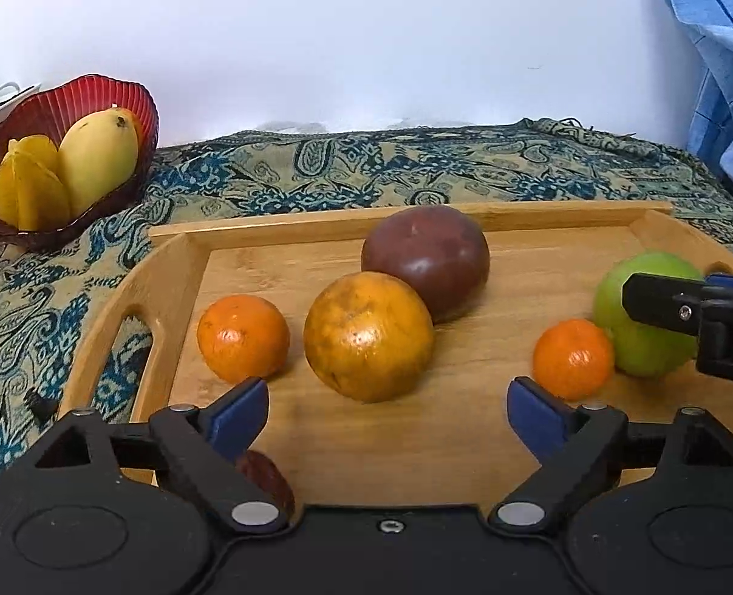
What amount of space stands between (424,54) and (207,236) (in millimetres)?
404

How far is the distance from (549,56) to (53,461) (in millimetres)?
656

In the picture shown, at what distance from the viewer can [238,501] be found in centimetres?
6.5

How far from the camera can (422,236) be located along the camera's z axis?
0.701 ft

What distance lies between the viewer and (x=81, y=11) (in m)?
0.429

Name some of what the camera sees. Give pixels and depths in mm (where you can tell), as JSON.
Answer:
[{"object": "wooden tray", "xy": [175, 285], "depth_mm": 243}, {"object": "patterned cloth", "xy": [454, 164], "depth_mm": 402}, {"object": "green apple", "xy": [630, 328]}, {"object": "red bowl", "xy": [90, 103], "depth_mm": 405}, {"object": "dark purple fruit", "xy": [427, 261], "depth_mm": 208}]

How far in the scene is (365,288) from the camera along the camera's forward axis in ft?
0.581

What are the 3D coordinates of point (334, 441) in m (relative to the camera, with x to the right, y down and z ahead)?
(-0.014, 0.060, 0.182)

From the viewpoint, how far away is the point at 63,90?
1.301 feet

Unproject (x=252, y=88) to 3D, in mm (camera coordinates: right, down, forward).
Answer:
(-151, -269, 532)

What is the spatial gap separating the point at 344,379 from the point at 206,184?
28.3 cm

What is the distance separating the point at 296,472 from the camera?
17.2cm

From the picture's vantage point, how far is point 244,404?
124 mm

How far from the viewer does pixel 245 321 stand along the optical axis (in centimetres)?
19.0

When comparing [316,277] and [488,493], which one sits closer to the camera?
[488,493]

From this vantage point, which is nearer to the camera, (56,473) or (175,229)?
(56,473)

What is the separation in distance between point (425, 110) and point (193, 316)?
454 mm

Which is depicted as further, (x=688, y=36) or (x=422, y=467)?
(x=688, y=36)
